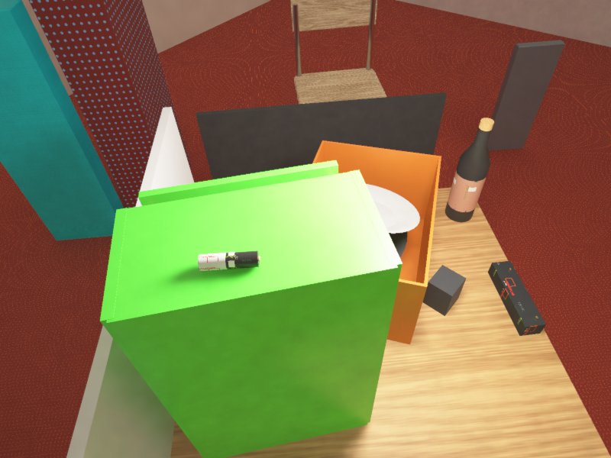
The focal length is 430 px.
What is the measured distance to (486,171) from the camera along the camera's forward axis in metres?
1.064

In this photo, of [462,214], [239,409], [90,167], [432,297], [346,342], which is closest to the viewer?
[346,342]

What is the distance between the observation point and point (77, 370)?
1675mm

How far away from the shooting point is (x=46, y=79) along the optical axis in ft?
5.113

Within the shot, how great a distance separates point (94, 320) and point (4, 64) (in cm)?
104.0

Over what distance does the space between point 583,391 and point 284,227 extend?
1574 mm

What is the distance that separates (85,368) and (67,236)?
76.4 centimetres

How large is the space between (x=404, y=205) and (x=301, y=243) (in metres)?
0.576

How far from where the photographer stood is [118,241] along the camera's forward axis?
50.7cm

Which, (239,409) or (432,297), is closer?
(239,409)

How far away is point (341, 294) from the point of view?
1.575 ft

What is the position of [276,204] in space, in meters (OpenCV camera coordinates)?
(-0.036, -0.031, 0.540)

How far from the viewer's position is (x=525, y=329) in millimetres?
923

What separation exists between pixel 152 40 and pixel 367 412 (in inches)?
74.49

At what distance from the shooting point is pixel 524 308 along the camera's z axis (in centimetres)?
94.8

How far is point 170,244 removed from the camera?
19.71 inches

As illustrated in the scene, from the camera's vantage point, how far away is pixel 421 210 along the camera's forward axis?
117.3 centimetres

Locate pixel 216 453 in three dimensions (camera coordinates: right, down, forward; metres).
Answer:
(-0.162, 0.410, 0.775)

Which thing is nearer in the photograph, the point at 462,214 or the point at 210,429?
the point at 210,429

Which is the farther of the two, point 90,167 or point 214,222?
point 90,167

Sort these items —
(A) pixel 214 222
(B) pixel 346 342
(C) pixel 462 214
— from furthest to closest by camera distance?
1. (C) pixel 462 214
2. (B) pixel 346 342
3. (A) pixel 214 222

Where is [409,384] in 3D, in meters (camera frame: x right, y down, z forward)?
(0.216, 0.322, 0.880)

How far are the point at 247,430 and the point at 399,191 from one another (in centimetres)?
70.8
